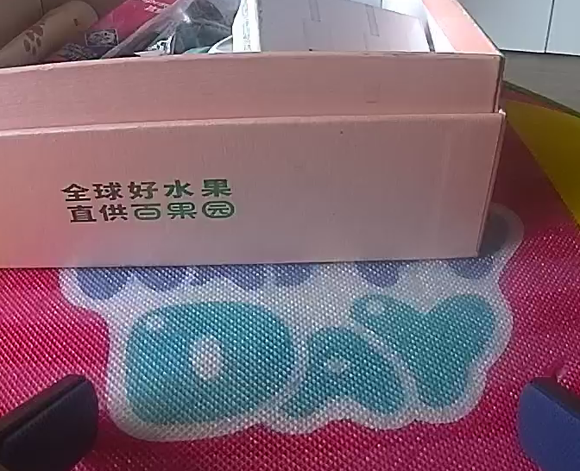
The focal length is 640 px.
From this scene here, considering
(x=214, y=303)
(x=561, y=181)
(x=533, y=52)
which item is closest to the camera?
(x=214, y=303)

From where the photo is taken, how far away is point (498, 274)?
190 millimetres

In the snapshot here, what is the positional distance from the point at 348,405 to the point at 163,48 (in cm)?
17.3

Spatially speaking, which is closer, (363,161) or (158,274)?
(363,161)

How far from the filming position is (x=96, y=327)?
0.577 ft

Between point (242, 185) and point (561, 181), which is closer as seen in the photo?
point (242, 185)

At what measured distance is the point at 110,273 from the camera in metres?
0.193

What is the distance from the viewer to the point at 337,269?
194 mm

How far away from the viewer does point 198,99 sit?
0.522 feet

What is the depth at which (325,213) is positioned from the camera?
0.182 m

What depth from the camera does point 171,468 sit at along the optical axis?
14.1 centimetres

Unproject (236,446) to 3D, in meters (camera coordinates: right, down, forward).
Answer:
(-0.013, 0.050, 0.146)

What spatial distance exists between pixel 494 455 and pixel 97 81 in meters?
0.133

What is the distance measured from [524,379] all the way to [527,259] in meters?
0.049

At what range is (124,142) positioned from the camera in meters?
0.164

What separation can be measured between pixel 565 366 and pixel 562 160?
0.111m

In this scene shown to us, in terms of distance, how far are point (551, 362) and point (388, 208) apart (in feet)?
0.207

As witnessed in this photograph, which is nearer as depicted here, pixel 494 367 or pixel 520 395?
pixel 520 395

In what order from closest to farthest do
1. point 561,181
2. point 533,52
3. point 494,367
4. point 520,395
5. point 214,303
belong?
point 520,395
point 494,367
point 214,303
point 561,181
point 533,52

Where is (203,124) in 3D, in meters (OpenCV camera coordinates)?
(-0.022, -0.028, 0.162)

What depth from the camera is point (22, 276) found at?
0.627 ft

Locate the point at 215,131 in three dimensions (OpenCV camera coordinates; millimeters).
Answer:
(-19, -27, 163)
